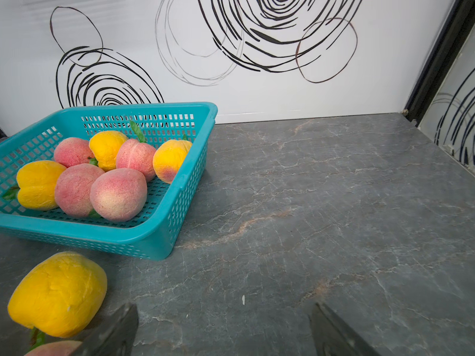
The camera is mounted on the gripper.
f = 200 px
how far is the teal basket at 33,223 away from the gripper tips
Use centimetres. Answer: 21.2
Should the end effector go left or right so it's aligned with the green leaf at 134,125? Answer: left
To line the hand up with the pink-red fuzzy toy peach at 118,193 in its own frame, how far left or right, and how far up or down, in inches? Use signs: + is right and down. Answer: -5.9, 2.0
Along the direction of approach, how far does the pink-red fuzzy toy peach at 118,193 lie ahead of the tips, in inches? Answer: 6.7
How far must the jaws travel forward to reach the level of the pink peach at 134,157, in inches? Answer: 9.8
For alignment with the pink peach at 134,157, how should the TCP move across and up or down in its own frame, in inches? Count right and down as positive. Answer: -6.2, 1.3
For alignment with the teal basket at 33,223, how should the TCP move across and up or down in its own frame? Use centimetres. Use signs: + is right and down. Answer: -18.9, 3.5
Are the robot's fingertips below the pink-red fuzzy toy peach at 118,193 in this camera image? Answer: yes
